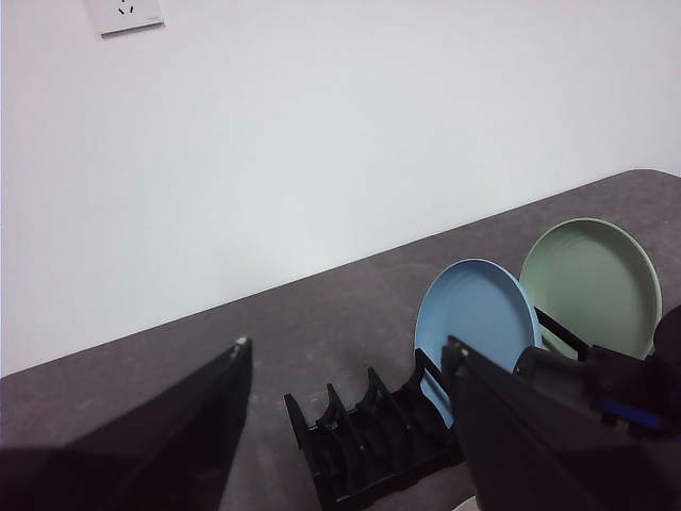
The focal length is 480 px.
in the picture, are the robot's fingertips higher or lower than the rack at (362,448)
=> The robot's fingertips are higher in the picture.
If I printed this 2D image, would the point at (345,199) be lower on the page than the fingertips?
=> No.
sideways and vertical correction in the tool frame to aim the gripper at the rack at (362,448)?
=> In the gripper frame, pointing the fingers straight at the rack at (362,448) calls for a shift of 0.6 in right and 12.1 in down.
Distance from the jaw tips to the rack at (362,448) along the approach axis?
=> In the gripper's forward direction, the gap from the tips to the rack at (362,448) measures 11.9 in.
